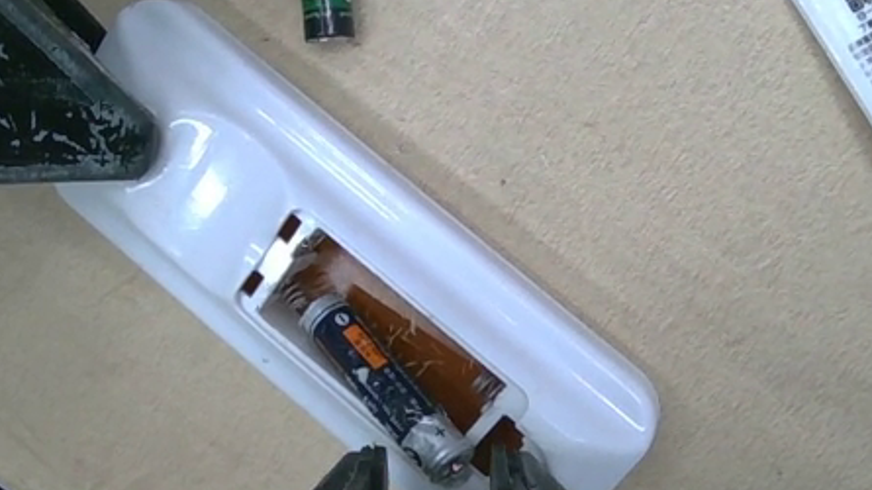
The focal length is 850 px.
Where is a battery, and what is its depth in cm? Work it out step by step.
Location: (432, 441)
Edge pixels: (312, 305), (463, 477)
Apparent span = √((463 − 312)² + (477 − 305)²) = 229 px
Actual span ≈ 4.3 cm
Distance from the camera = focal length × actual span ÷ apparent span = 850 × 4.3 ÷ 229 = 16.0 cm
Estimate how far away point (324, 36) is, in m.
0.16
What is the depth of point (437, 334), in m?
0.16
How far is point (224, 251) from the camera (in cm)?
16.2
